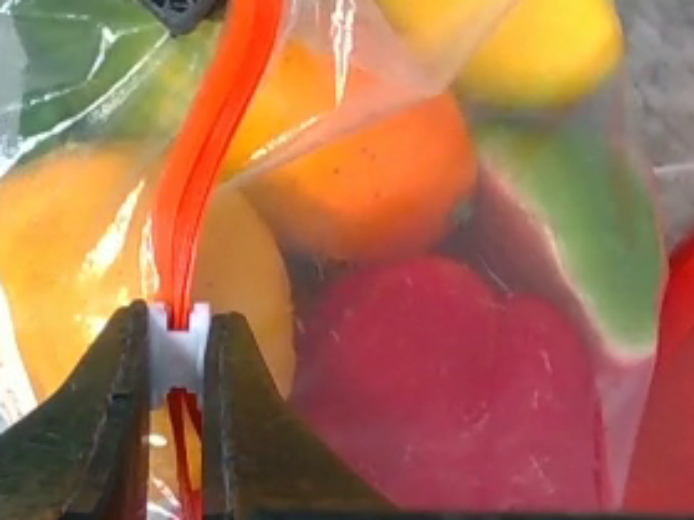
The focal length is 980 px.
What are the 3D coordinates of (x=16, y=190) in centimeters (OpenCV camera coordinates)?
(-5.9, -1.2, 16.9)

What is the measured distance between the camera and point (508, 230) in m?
0.201

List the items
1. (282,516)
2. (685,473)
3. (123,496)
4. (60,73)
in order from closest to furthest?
(282,516) < (123,496) < (60,73) < (685,473)

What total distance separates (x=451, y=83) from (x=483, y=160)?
17mm

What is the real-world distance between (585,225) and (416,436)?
5.9cm

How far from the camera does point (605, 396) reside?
19.9 cm

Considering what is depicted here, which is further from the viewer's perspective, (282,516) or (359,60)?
(359,60)

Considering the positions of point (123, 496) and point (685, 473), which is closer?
point (123, 496)

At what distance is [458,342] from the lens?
187 mm

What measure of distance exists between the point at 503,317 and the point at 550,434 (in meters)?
0.023

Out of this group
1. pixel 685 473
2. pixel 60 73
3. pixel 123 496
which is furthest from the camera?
pixel 685 473

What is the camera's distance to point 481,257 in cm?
19.6

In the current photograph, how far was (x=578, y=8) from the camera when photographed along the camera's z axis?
21.7 centimetres

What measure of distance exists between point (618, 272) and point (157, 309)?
0.348ft

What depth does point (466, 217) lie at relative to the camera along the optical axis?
0.198 meters

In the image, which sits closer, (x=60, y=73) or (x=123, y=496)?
(x=123, y=496)

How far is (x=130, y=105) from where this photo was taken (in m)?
0.174

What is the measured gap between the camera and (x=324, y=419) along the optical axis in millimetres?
171

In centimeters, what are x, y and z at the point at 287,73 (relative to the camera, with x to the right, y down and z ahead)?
(-1.1, -3.5, 18.4)

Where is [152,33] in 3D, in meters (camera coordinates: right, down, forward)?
(-0.037, -0.044, 0.183)

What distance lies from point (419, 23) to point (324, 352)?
75mm

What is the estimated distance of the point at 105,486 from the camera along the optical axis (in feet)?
0.268
